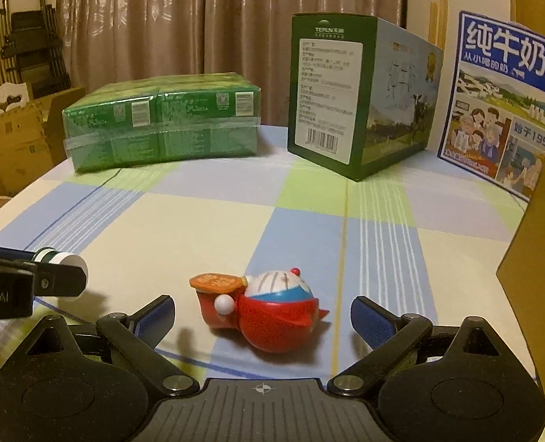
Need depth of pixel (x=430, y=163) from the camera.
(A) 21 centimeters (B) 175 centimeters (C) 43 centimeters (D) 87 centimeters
C
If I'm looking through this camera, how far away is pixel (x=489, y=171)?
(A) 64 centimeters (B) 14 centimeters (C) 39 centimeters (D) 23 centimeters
C
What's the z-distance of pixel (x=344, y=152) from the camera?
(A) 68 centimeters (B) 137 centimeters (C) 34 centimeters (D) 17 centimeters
C
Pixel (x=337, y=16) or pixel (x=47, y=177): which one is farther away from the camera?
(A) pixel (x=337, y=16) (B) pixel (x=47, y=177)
B
